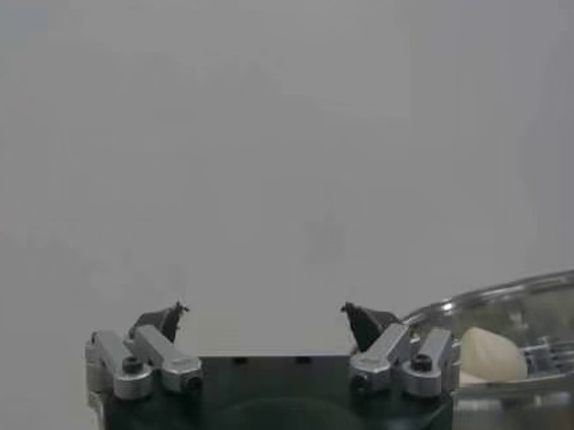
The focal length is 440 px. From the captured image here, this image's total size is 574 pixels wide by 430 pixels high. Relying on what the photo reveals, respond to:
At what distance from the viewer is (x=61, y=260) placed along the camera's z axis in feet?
1.953

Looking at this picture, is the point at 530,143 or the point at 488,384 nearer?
the point at 488,384

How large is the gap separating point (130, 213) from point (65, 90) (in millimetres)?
203

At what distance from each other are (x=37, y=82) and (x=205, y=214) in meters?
0.310

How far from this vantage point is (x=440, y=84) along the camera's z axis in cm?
70.2

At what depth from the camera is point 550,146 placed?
722 millimetres

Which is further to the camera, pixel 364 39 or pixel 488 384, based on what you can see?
pixel 364 39

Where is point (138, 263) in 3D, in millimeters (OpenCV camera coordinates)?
(-215, 70, 614)

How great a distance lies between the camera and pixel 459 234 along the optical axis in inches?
27.13

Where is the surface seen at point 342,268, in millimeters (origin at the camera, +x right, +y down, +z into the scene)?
(79, 79, 660)

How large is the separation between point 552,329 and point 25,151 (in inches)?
27.45

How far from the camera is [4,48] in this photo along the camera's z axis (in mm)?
589

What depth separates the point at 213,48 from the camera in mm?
649

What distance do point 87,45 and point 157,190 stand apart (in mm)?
239

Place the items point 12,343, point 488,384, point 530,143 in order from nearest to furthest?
point 488,384, point 12,343, point 530,143

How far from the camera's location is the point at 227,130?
2.117ft

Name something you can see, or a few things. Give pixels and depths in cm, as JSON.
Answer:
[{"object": "bun", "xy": [488, 353], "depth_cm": 45.2}]

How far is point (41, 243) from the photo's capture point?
0.591m
